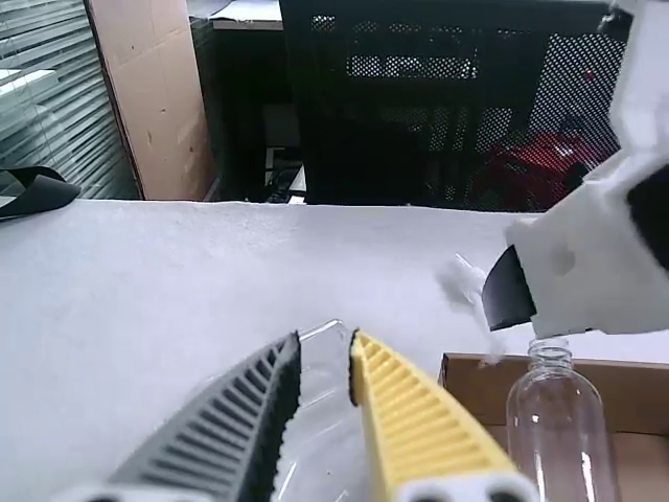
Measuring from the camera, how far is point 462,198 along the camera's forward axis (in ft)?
1.97

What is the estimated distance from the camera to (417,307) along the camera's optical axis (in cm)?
34.1

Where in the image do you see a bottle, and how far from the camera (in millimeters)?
[554, 429], 190 millimeters

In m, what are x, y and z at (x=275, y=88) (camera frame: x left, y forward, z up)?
(0.190, 1.499, 0.516)

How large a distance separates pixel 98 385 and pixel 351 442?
15.5cm

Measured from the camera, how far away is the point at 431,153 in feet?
1.84

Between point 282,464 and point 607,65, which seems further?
point 607,65

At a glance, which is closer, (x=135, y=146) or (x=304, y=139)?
(x=304, y=139)

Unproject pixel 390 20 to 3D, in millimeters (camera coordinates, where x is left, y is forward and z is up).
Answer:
(-52, 442, 215)

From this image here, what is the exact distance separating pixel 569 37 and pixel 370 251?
0.29 metres

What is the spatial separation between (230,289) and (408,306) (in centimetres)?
13.4

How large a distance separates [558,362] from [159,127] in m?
0.99

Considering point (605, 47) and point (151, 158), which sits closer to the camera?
point (605, 47)

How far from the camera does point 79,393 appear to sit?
27.8cm

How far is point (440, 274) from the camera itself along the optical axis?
14.77 inches

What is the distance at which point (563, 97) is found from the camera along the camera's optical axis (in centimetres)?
50.4

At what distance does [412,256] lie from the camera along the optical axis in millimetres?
394

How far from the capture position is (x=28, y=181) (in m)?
0.47
